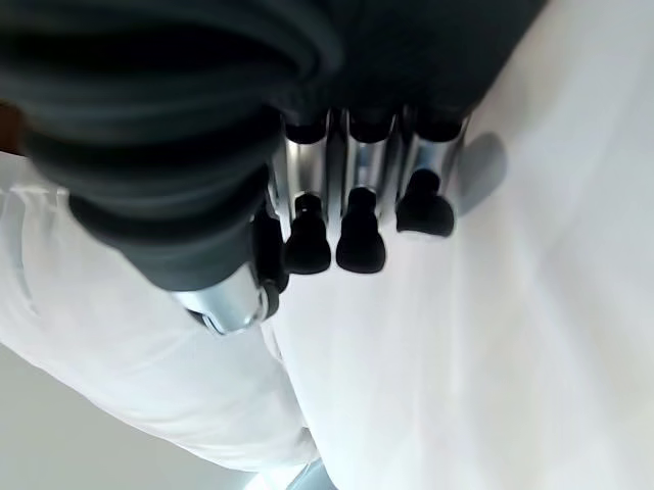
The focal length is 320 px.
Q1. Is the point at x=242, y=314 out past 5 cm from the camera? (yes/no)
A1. Yes.

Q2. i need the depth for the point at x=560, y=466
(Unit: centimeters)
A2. Somewhere near 11.1 cm.

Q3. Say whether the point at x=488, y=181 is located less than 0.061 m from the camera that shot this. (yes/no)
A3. No.

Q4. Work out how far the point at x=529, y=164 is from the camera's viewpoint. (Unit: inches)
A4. Looks like 3.7 in.

